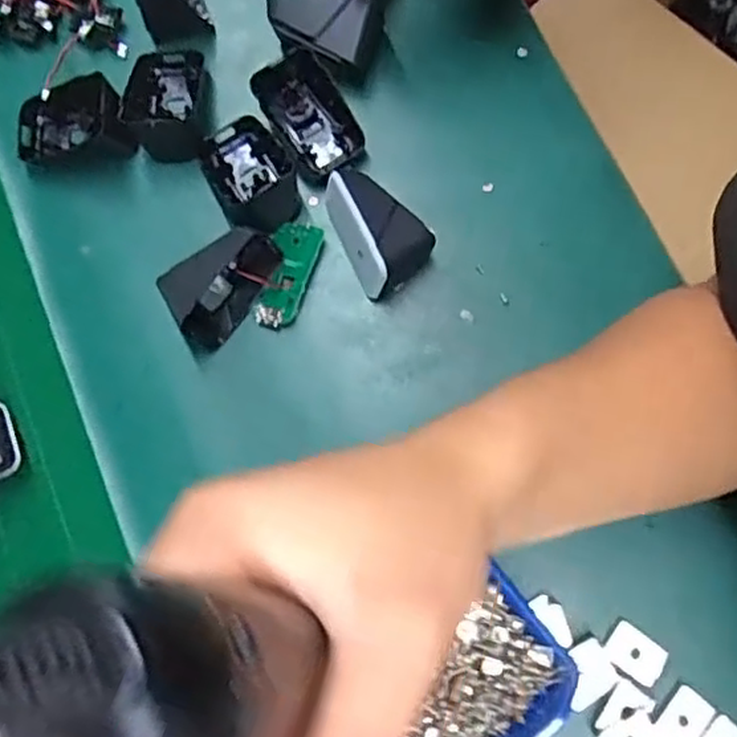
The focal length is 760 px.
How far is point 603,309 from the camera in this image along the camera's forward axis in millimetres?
440

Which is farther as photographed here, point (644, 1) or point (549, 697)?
point (644, 1)

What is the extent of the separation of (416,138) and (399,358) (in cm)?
13.6

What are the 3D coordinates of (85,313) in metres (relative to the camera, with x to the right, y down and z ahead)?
(-0.167, -0.033, 0.453)

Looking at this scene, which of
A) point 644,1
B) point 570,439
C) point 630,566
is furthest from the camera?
point 644,1

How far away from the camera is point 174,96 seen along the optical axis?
47.3 centimetres

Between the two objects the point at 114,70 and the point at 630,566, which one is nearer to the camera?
the point at 630,566

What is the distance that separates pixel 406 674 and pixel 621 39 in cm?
56.0

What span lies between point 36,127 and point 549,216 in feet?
1.041

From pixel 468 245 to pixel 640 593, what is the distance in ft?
0.691

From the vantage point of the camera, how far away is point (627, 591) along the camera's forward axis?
40.5 cm

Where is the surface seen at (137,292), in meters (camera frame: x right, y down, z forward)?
(-0.139, -0.046, 0.459)

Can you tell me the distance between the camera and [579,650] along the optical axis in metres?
0.403

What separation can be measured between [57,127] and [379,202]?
0.209 meters

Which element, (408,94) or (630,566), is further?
(408,94)

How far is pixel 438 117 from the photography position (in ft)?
1.512

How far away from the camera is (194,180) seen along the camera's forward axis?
1.486 ft

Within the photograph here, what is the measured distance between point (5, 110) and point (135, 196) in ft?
0.326

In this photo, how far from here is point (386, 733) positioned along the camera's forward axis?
172 millimetres

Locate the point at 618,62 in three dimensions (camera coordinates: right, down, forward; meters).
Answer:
(0.206, -0.251, 0.604)

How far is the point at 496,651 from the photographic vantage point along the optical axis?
1.210 feet

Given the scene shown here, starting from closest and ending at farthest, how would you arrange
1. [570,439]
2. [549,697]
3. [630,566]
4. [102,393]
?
[570,439] < [549,697] < [630,566] < [102,393]

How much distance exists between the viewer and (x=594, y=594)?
40.7 centimetres
